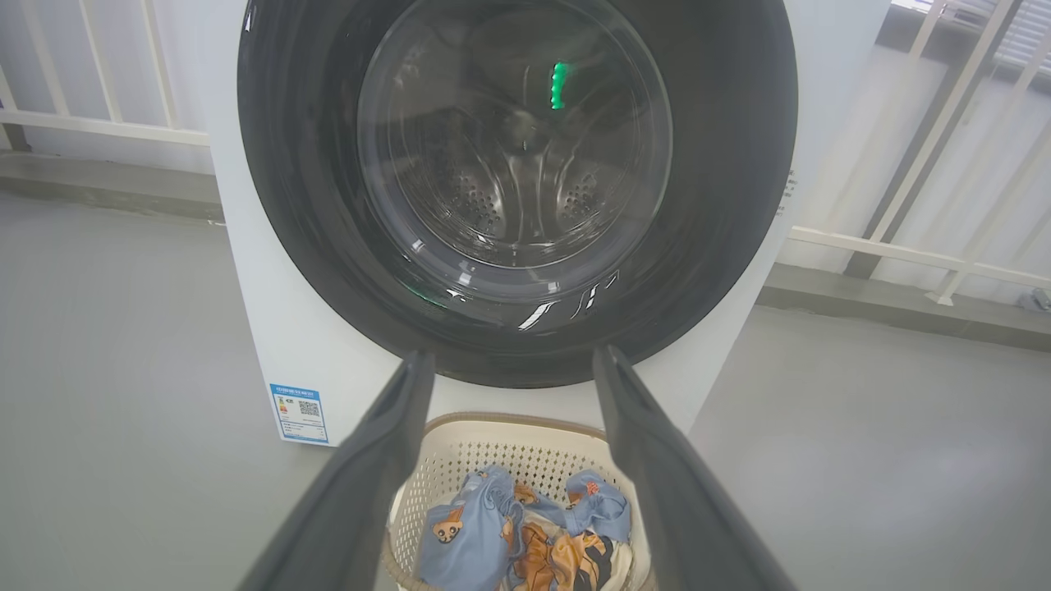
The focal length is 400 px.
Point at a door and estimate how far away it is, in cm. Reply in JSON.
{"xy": [722, 206], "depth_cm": 36.9}
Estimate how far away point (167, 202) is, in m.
1.230
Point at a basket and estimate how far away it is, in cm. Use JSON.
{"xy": [493, 443], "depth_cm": 57.1}
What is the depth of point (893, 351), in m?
1.207
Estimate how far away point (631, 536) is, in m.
0.479
